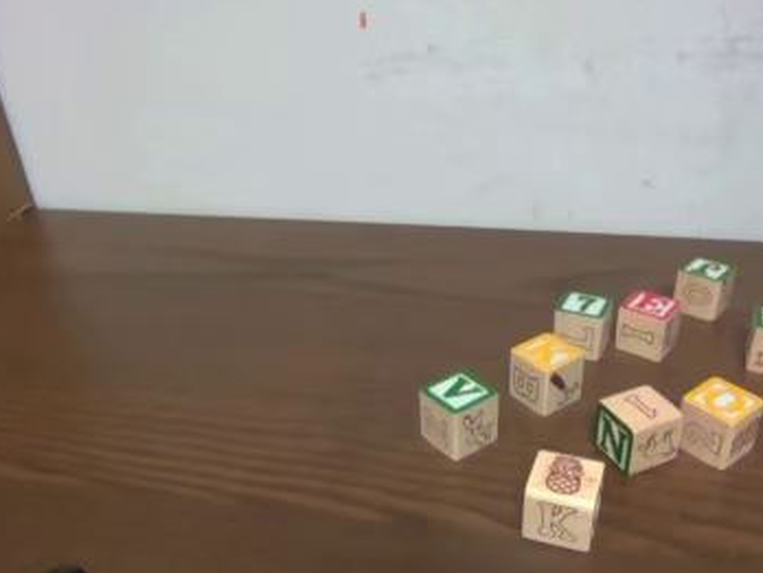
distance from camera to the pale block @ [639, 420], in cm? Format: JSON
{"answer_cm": 34.1}

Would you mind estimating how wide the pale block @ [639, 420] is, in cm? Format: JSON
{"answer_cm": 4.3}

